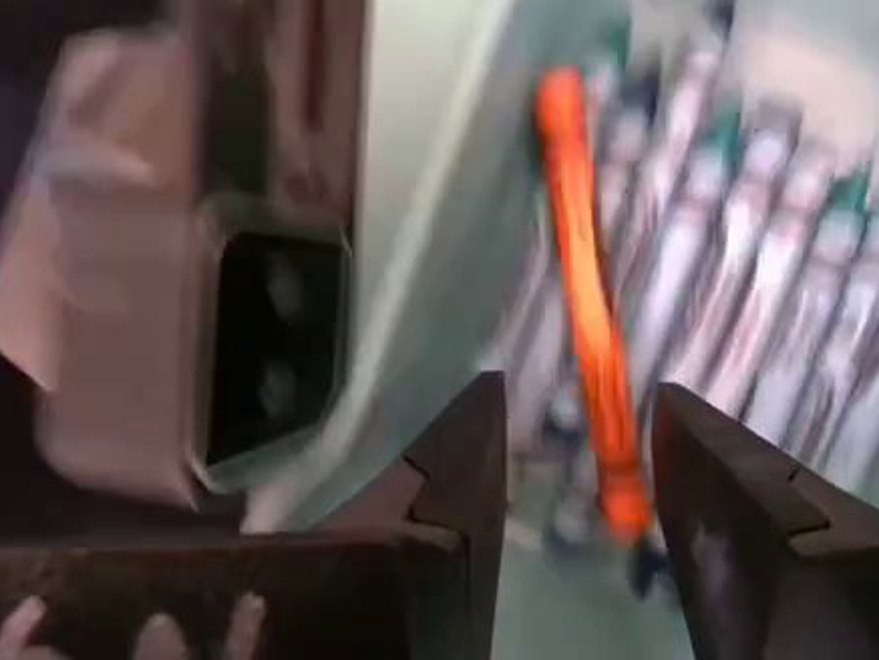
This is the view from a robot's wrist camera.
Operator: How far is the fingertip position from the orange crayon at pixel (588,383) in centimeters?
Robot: roughly 1.1 centimeters
